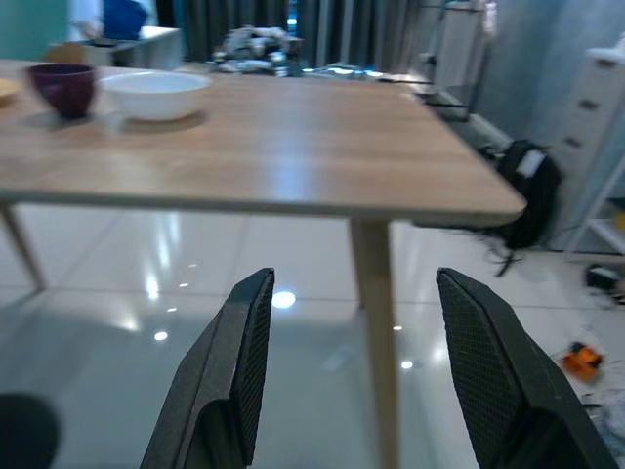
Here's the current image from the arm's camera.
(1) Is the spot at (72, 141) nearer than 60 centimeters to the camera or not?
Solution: Yes.
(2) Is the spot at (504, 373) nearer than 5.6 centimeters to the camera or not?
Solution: No.
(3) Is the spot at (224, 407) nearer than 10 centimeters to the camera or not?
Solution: Yes.
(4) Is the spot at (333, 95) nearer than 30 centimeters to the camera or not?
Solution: No.
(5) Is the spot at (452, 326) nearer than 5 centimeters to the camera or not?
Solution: No.
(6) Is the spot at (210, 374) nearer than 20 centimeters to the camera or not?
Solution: Yes.
